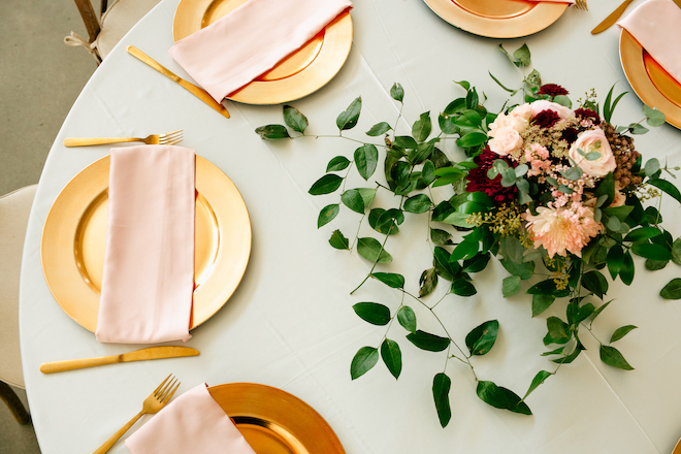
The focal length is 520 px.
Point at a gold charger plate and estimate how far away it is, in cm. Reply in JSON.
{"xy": [90, 234], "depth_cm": 81.8}
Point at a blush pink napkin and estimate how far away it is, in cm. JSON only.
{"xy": [148, 247], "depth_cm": 81.7}
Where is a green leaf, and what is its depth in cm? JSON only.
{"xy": [501, 397], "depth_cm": 80.4}
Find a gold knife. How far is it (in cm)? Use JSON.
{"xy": [119, 359], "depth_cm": 77.4}
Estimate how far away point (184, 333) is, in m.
0.779
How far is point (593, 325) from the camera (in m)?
0.897
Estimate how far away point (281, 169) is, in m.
0.911
